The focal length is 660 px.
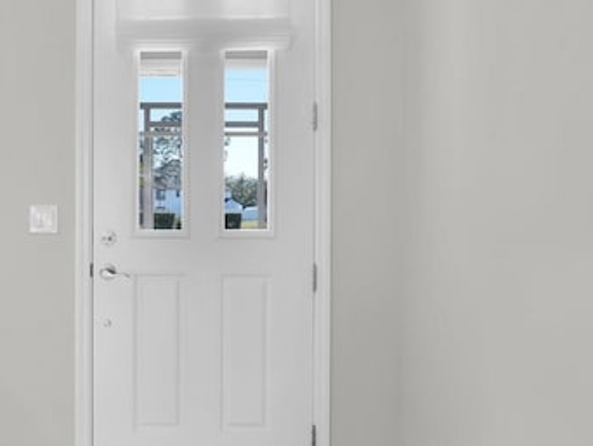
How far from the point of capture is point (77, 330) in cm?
258

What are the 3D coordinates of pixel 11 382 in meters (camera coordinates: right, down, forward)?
(-1.16, 0.65, 2.55)

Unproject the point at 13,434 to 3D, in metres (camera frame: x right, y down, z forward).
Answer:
(-1.16, 0.87, 2.55)

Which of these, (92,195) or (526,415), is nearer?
(526,415)

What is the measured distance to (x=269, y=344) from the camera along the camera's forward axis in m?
2.70

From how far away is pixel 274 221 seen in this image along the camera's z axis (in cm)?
271

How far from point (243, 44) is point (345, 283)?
1063 millimetres

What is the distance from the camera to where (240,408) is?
2.68 metres

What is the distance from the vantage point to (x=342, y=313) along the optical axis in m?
2.72

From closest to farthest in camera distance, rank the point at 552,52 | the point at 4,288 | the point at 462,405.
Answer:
1. the point at 552,52
2. the point at 462,405
3. the point at 4,288

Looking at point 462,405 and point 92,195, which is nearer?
point 462,405

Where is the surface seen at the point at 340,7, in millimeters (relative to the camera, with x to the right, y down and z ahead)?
(172, -874, 2706)

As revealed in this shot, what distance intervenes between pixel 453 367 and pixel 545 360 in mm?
562

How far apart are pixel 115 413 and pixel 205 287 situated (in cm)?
63

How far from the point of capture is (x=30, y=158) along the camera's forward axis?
8.40 ft

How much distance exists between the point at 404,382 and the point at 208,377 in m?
0.78

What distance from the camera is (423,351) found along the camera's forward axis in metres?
2.44

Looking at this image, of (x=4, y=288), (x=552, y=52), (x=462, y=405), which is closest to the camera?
(x=552, y=52)

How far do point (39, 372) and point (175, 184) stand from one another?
0.95 m

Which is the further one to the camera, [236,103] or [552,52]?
[236,103]

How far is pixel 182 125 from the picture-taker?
266 centimetres

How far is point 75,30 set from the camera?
2565 mm

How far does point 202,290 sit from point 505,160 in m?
1.34
